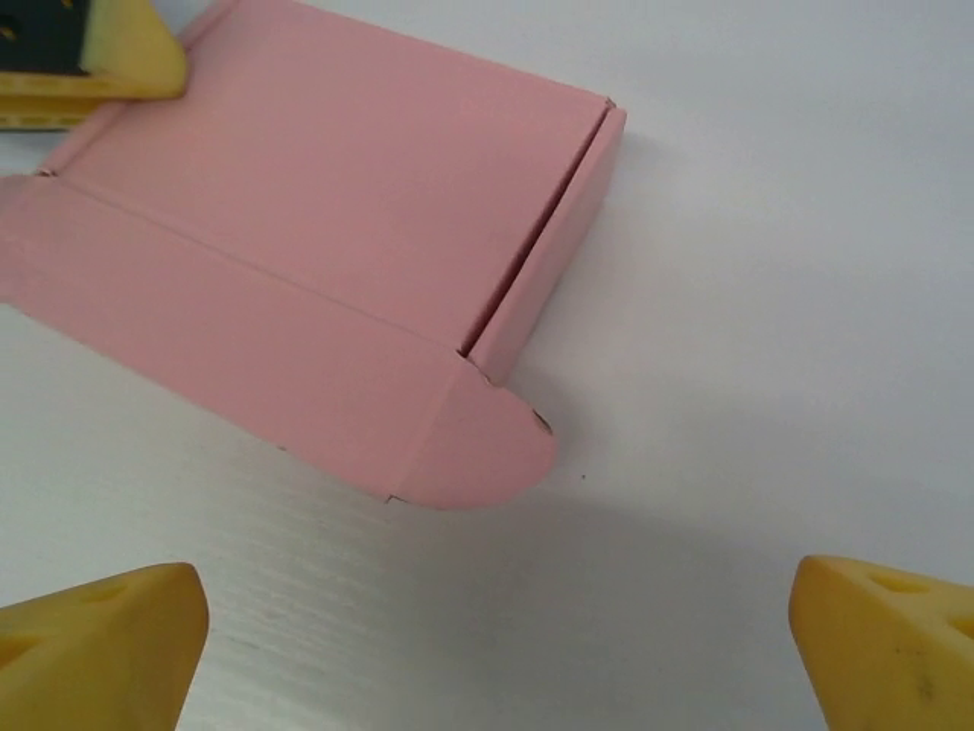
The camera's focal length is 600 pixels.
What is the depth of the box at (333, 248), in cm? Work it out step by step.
Actual size ≈ 14.4 cm
Edges: (48, 161), (539, 311)
Apparent size = √((539 - 48)² + (311 - 161)²) = 513 px
Distance from the camera = focal length · actual size / apparent size = 600 · 14.4 / 513 = 16.8 cm
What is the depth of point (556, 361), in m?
0.192
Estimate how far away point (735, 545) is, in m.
0.166
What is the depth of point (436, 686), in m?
0.152
